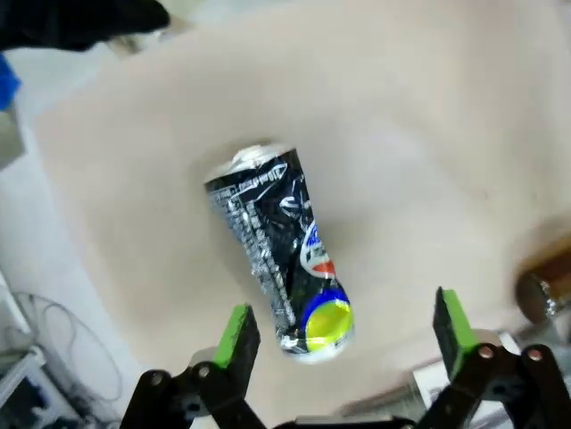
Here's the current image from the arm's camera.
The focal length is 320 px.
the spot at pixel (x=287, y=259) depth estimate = 18.3cm.
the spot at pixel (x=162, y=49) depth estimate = 19.1cm.
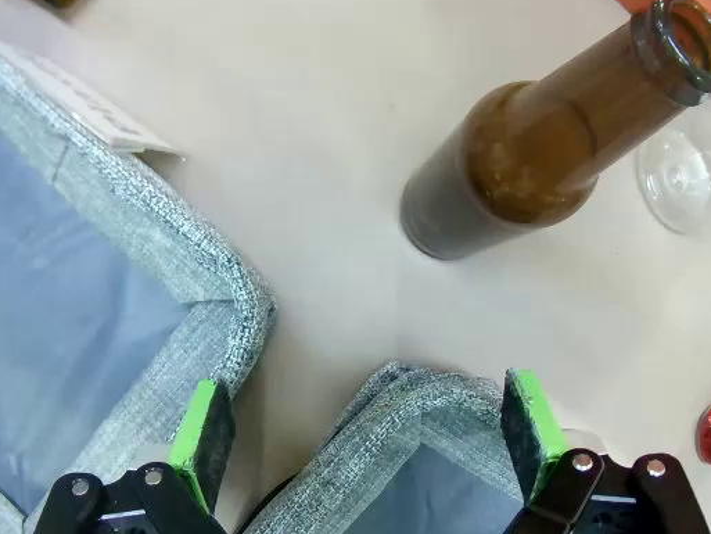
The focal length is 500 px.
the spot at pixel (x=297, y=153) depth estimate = 26.4cm.
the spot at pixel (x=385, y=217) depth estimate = 26.7cm.
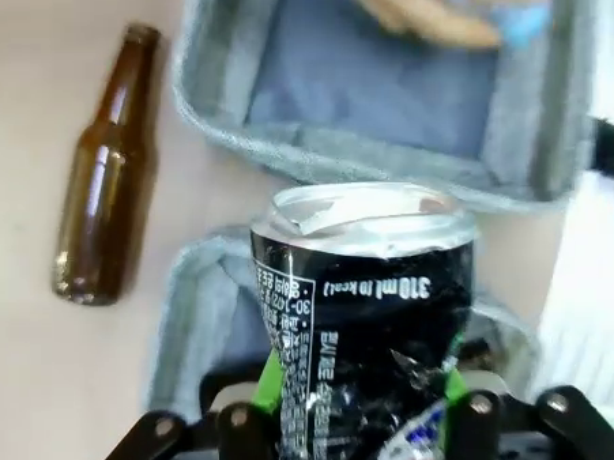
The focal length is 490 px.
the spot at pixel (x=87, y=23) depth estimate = 33.5cm.
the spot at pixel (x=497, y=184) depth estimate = 30.7cm.
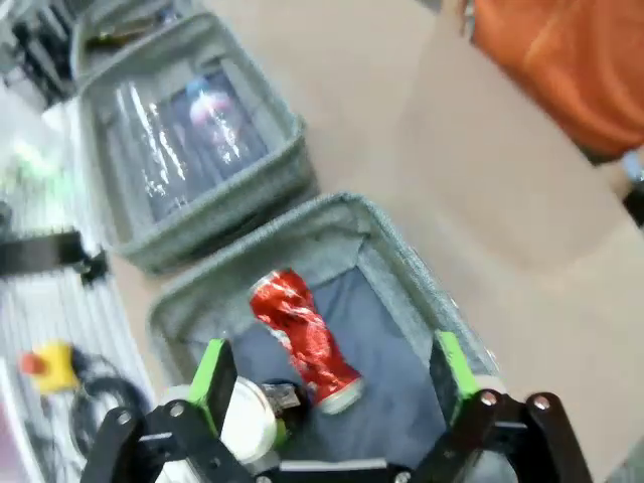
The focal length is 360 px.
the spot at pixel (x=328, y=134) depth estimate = 42.5cm.
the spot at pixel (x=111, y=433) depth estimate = 7.6cm.
